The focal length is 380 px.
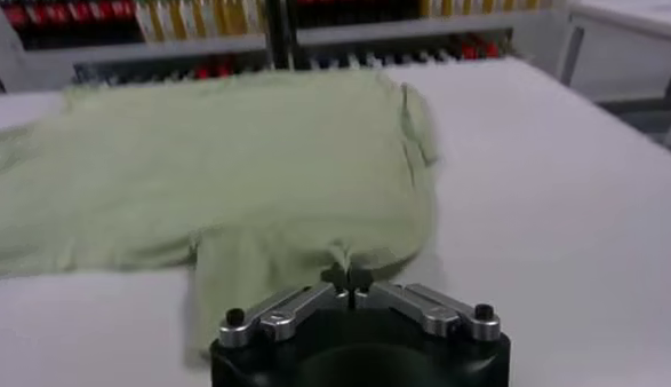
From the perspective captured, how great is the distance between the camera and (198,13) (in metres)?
1.290

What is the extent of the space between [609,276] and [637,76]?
2328mm

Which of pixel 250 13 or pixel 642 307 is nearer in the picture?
pixel 642 307

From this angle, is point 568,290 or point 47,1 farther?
point 47,1

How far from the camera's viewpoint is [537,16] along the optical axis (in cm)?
129.0

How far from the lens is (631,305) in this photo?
0.235 meters

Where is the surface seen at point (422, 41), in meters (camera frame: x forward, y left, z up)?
(1.338, -0.308, 0.537)

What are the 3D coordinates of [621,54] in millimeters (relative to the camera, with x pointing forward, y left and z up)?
(1894, -1449, 703)

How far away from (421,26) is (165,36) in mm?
887

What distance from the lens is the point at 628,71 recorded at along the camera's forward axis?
1.959 meters

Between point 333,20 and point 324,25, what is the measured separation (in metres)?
0.046

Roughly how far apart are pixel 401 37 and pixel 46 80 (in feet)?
4.305

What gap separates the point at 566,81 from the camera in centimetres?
119.8

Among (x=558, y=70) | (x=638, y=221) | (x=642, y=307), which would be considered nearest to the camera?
(x=642, y=307)

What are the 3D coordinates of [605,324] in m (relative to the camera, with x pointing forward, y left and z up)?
(0.224, -0.162, -0.079)

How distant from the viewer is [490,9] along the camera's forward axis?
128.1 cm

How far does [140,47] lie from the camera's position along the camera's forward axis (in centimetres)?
130.3

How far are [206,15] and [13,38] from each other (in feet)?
2.269

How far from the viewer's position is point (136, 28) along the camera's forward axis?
129.9cm

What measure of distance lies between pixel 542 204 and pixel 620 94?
2.261 meters

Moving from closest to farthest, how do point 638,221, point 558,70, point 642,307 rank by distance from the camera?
point 642,307
point 638,221
point 558,70

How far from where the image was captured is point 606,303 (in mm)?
237

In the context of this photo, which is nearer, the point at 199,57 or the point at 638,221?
the point at 638,221
